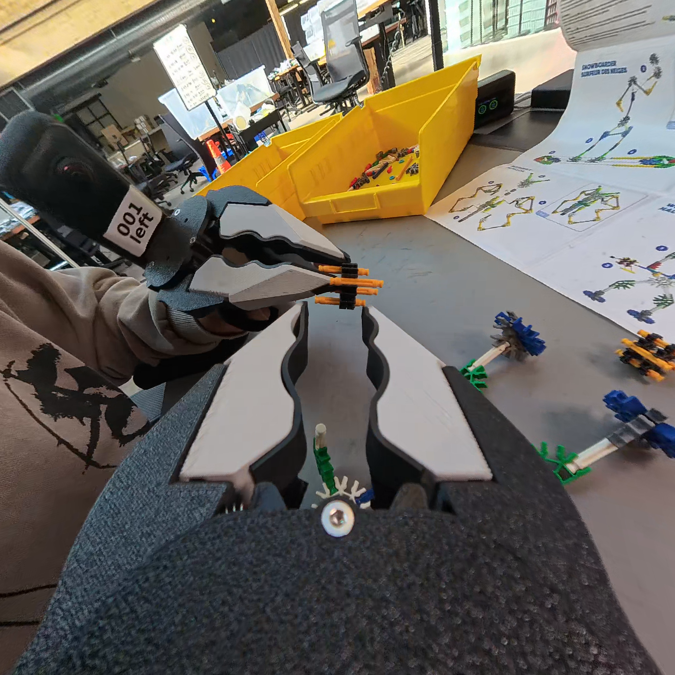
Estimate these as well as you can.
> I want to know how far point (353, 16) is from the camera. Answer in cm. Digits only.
276.3
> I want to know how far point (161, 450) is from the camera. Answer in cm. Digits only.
6.8
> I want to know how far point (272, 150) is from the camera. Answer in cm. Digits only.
67.4
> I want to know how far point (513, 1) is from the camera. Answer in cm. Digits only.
371.3
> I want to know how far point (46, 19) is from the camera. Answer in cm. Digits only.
453.4
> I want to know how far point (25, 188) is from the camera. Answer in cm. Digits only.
14.1
